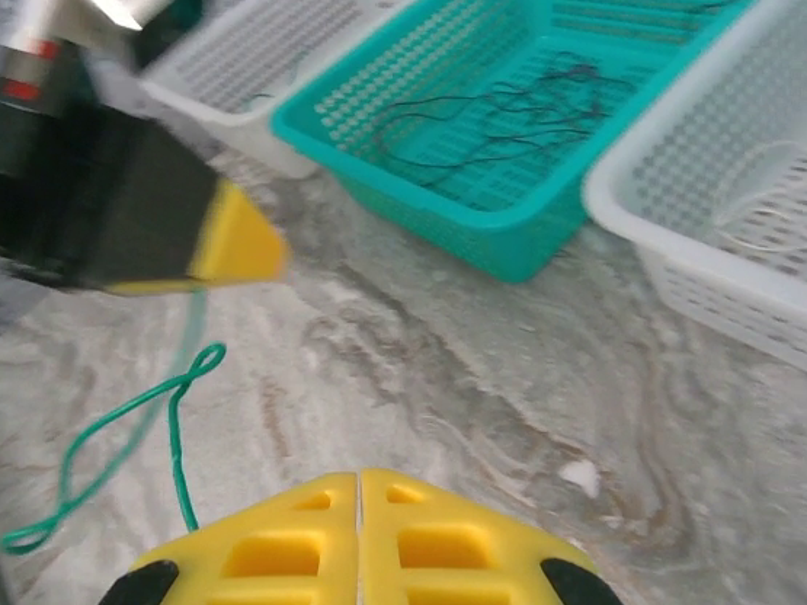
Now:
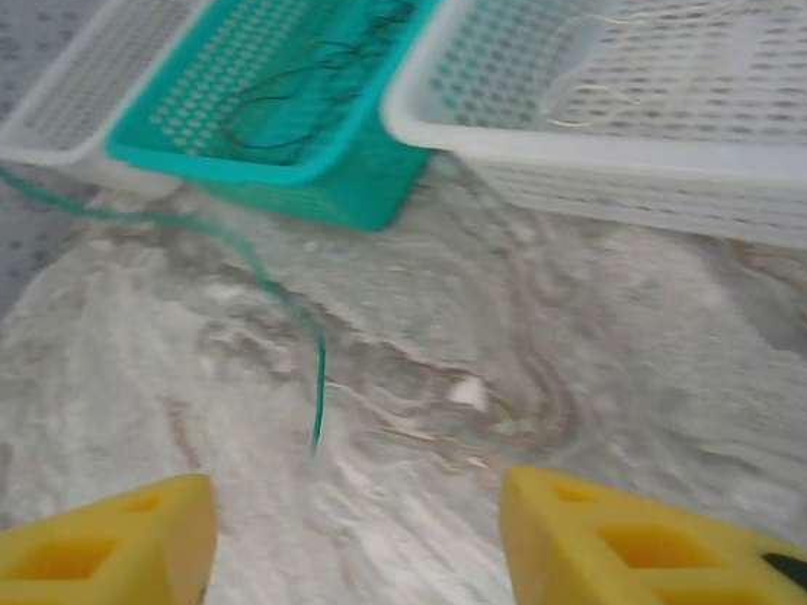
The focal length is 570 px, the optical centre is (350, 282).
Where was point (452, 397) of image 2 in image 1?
[563, 474]
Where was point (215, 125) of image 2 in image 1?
[370, 128]
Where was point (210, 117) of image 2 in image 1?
[367, 119]
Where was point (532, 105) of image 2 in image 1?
[708, 213]
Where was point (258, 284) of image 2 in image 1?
[377, 295]
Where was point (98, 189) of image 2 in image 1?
[224, 148]
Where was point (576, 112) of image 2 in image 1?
[750, 232]
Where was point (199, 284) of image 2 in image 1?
[316, 276]
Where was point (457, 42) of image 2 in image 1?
[667, 138]
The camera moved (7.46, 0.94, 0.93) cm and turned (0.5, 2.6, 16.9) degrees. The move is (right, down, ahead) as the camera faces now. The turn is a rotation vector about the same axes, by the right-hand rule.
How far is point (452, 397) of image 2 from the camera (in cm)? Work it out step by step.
In image 1: (563, 474)
Lens distortion: small
With the camera's turn undone = (563, 474) rotated by (-0.5, -2.6, -16.9) degrees = (581, 411)
Shift in x = 581 − 452 = 129 px
Pixels from centre = 581 − 350 = 231 px
Depth = (focal length × move right − pixels from centre × move ahead) / shift = (570 × 7.46 − 231 × 0.93) / 129 = (4252.2 − 214.83) / 129 = 4037.37 / 129 = 31.3 cm
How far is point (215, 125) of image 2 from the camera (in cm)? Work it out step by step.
In image 1: (370, 128)
Lens distortion: small
With the camera's turn undone = (370, 128) rotated by (-0.5, -2.6, -16.9) degrees = (300, 138)
Shift in x = 300 − 215 = 85 px
Pixels from centre = 300 − 350 = -50 px
Depth = (focal length × move right − pixels from centre × move ahead) / shift = (570 × 7.46 − (-50) × 0.93) / 85 = (4252.2 − (-46.5)) / 85 = 4298.7 / 85 = 50.6 cm
